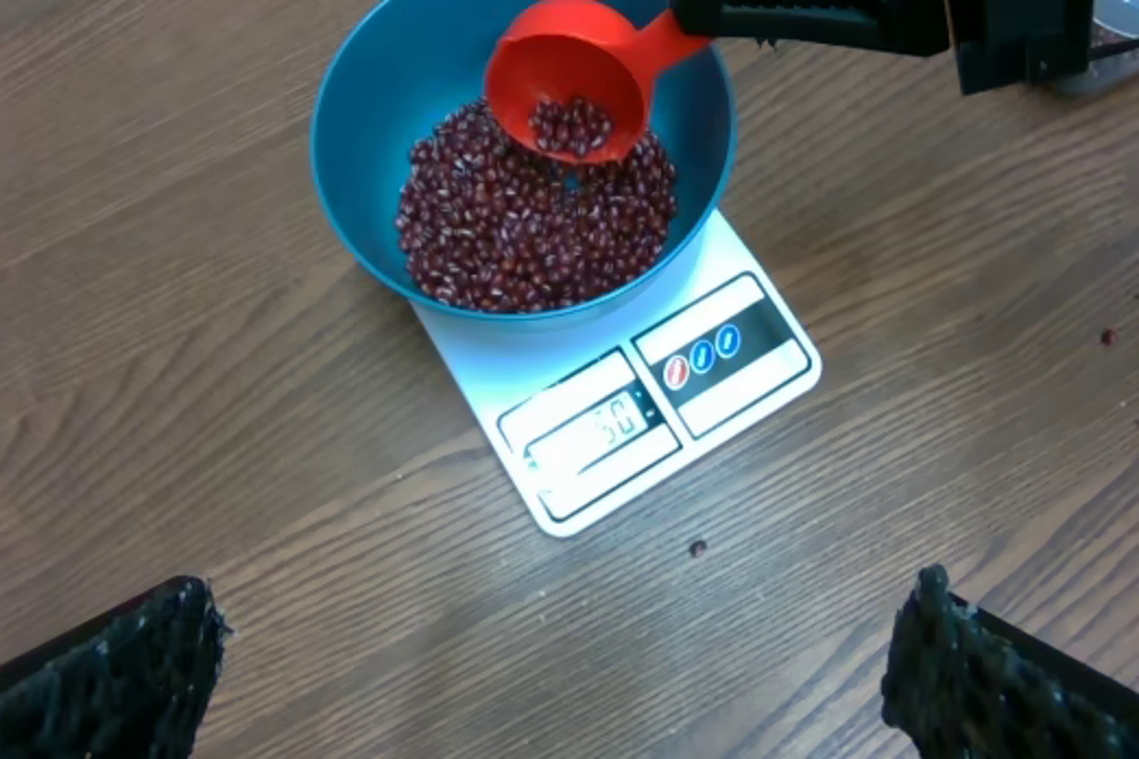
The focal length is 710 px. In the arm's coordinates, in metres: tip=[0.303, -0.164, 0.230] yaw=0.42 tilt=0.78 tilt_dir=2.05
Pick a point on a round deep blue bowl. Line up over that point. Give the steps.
Round deep blue bowl: at (356, 136)
Going straight down, the gripper lands at: (588, 608)
Gap right in the image ≈ -0.098 m
Gap up in the image ≈ 0.192 m
Image right, in the arm's axes = (cos(yaw), sin(yaw)) = (cos(0.42), sin(0.42)) = (0.913, 0.408)
Image up, in the arm's axes = (-sin(yaw), cos(yaw)) = (-0.408, 0.913)
Move = gap right × image right + gap up × image up = -0.098 × (0.913, 0.408) + 0.192 × (-0.408, 0.913) = (-0.168, 0.135) m
New position = tip + move = (0.303, -0.164) + (-0.168, 0.135) = (0.135, -0.029) m
Distance to move = √((-0.168)² + 0.135²) = 0.216 m
Lined up already (within 0.02 m)? 0.216 ≥ 0.02, so no
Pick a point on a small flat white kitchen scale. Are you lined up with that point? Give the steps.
Small flat white kitchen scale: at (629, 419)
Going straight down, the gripper lands at: (588, 608)
Gap right in the image ≈ 0.018 m
Gap up in the image ≈ 0.083 m
Image right, in the arm's axes = (cos(yaw), sin(yaw)) = (cos(0.42), sin(0.42)) = (0.913, 0.408)
Image up, in the arm's axes = (-sin(yaw), cos(yaw)) = (-0.408, 0.913)
Move = gap right × image right + gap up × image up = 0.018 × (0.913, 0.408) + 0.083 × (-0.408, 0.913) = (-0.017, 0.083) m
New position = tip + move = (0.303, -0.164) + (-0.017, 0.083) = (0.286, -0.081) m
Distance to move = √((-0.017)² + 0.083²) = 0.085 m
Lined up (within 0.02 m)? 0.085 ≥ 0.02, so no
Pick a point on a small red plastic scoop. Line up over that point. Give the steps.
Small red plastic scoop: at (568, 92)
Going straight down, the gripper lands at: (588, 608)
Gap right in the image ≈ -0.007 m
Gap up in the image ≈ 0.191 m
Image right, in the arm's axes = (cos(yaw), sin(yaw)) = (cos(0.42), sin(0.42)) = (0.913, 0.408)
Image up, in the arm's axes = (-sin(yaw), cos(yaw)) = (-0.408, 0.913)
Move = gap right × image right + gap up × image up = -0.007 × (0.913, 0.408) + 0.191 × (-0.408, 0.913) = (-0.084, 0.172) m
New position = tip + move = (0.303, -0.164) + (-0.084, 0.172) = (0.219, 0.008) m
Distance to move = √((-0.084)² + 0.172²) = 0.191 m
Lined up already (within 0.02 m)? 0.191 ≥ 0.02, so no
